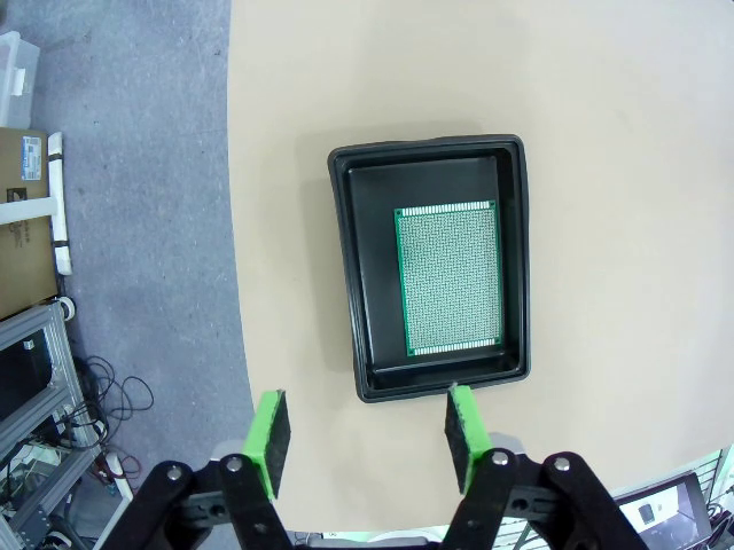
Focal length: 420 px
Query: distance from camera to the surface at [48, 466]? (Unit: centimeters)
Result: 127.4 centimeters.
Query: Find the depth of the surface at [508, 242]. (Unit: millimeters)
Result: 301 millimeters.
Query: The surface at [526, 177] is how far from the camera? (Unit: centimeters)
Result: 30.4 centimeters.
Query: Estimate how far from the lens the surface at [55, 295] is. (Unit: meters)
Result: 1.157 meters.
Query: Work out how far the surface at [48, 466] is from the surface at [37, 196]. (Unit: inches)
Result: 45.4 inches.
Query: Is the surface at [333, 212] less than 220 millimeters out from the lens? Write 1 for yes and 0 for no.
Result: 0
